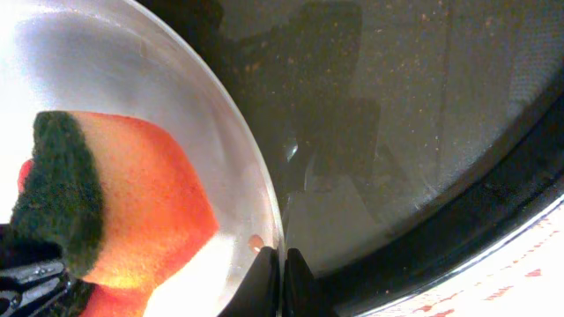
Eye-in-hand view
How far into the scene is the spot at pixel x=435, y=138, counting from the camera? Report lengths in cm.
10.8
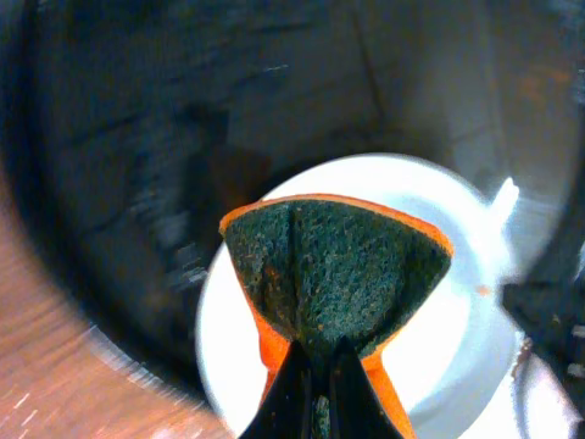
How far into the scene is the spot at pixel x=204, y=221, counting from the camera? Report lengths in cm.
21.7
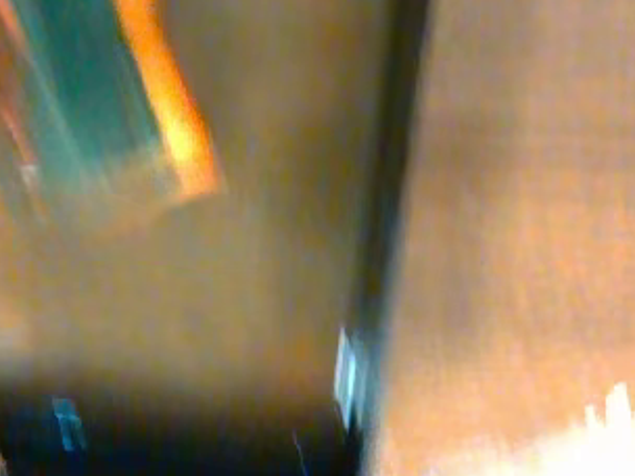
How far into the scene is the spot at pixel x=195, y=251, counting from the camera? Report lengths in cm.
21.0
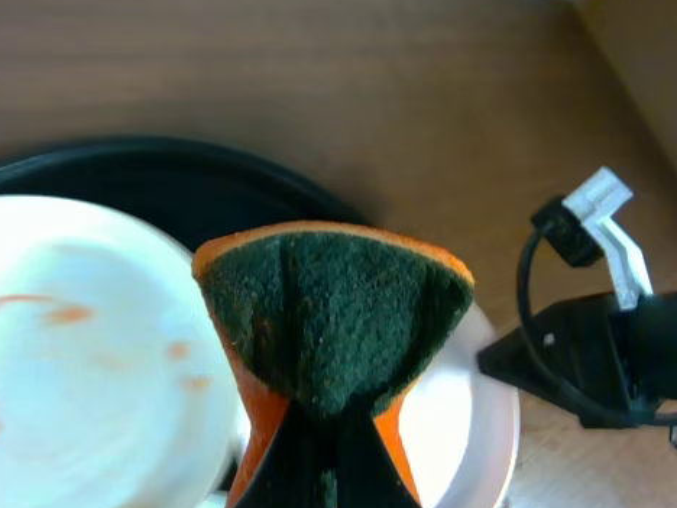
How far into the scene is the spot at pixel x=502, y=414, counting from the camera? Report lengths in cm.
31.4
